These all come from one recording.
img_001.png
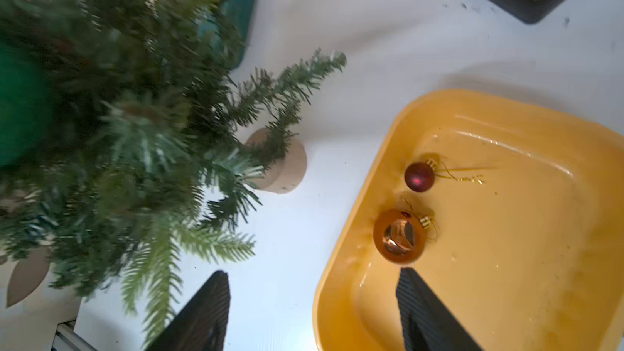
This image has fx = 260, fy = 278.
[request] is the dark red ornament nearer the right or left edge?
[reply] Right.
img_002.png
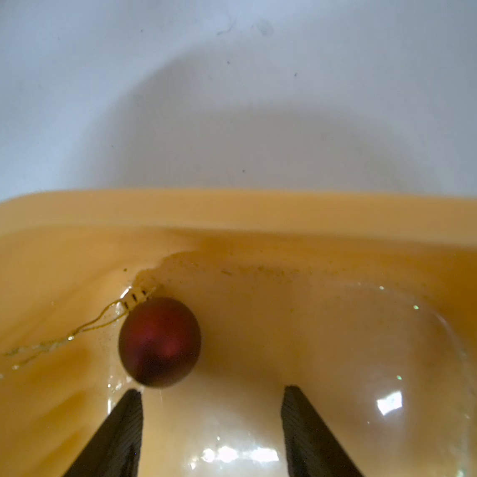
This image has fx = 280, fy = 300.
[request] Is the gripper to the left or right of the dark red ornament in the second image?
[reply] Right.
